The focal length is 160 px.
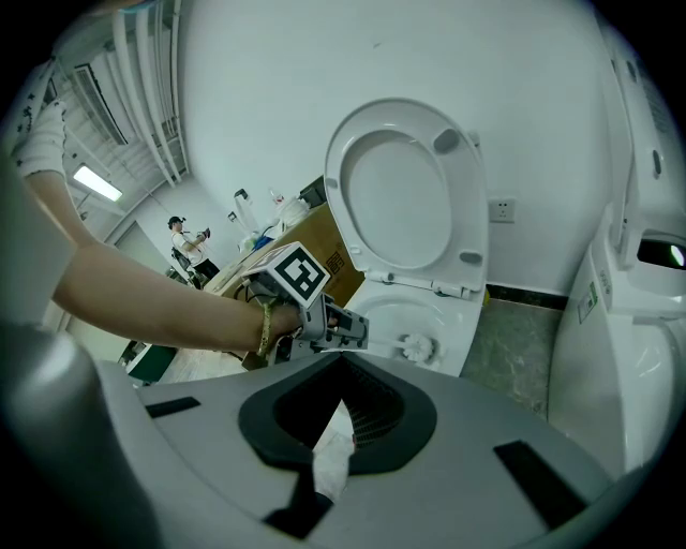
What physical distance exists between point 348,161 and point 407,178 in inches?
5.31

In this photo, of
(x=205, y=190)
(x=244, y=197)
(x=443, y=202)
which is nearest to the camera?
(x=443, y=202)

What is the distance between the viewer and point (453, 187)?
205 millimetres

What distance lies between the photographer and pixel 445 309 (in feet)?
1.132

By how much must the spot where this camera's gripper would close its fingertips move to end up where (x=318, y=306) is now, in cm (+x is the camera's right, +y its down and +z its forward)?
(-2.1, -1.5, 8.4)

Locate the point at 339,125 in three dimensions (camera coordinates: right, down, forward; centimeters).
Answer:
(-0.5, -30.0, 26.0)

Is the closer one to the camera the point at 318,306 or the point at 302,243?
the point at 318,306

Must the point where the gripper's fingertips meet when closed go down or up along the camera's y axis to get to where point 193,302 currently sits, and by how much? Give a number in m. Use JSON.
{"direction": "up", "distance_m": 0.023}

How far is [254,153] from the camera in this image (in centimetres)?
88.9

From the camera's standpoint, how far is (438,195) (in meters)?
0.240

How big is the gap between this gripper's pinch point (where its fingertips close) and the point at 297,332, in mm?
88

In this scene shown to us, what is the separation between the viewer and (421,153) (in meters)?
0.215

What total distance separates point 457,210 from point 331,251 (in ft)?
1.680

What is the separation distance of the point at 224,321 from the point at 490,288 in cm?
93.4

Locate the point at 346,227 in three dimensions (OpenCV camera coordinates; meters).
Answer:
(0.013, -0.128, 0.437)

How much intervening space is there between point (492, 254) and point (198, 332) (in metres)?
0.844

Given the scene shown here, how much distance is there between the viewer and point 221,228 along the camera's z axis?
2910 mm

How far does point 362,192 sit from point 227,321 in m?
0.354

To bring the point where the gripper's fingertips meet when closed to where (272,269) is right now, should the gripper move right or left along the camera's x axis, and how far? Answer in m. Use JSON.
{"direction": "left", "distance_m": 0.066}

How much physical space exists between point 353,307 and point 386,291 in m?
0.115

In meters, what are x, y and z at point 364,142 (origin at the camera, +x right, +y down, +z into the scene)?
(0.044, -0.252, 0.257)

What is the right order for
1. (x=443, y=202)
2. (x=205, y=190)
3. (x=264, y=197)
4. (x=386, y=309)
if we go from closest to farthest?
(x=443, y=202) → (x=386, y=309) → (x=264, y=197) → (x=205, y=190)

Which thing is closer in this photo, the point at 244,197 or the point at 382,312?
the point at 382,312

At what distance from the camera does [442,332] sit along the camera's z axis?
36.9cm

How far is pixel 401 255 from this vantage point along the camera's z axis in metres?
0.383

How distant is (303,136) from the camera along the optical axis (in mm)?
608

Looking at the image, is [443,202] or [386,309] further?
[386,309]
